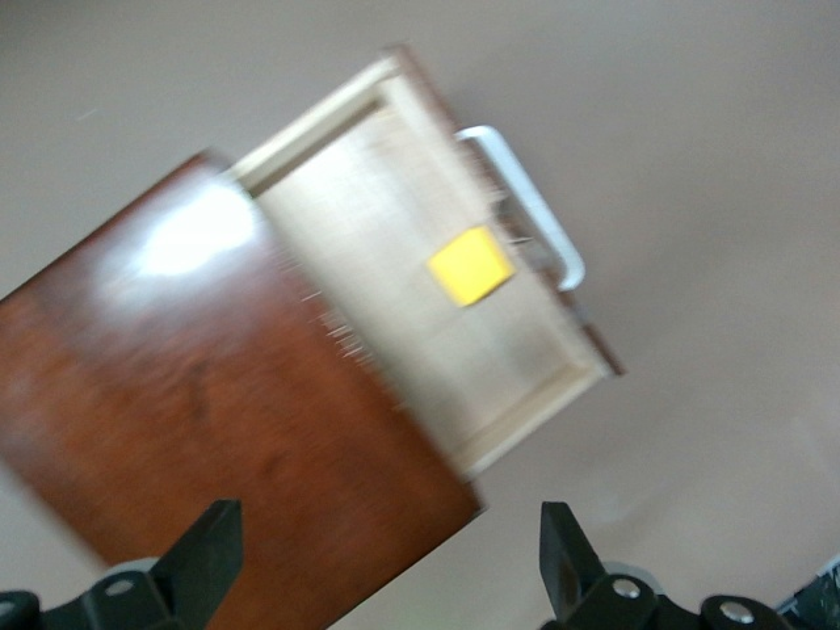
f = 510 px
> How far is the handle at (558, 242) from where the picture was taken?
(a) 34.2 inches
(b) 18.0 inches
(c) 9.5 inches
b
> Which direction, up or down in its own view, must the hand go to point right at the handle at (558, 242)?
(a) down
(b) up
b
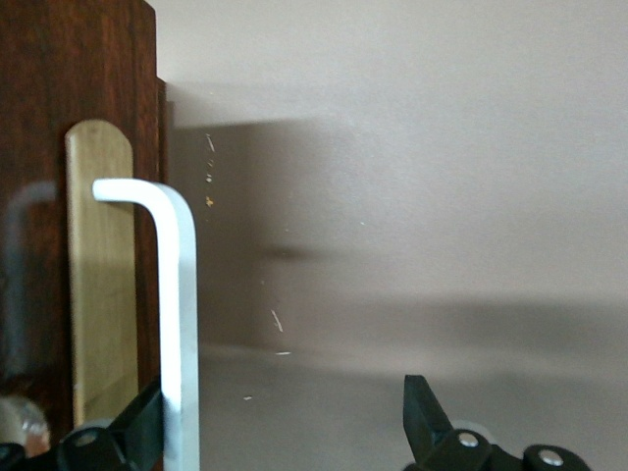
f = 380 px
> How far is the white handle at (171, 213) from where the picture was taken?
(a) 5.0 inches
(b) 7.2 inches
a
> Which direction, up or down in its own view, must the hand go to point right at the white handle at (171, 213)?
(a) down
(b) up
b
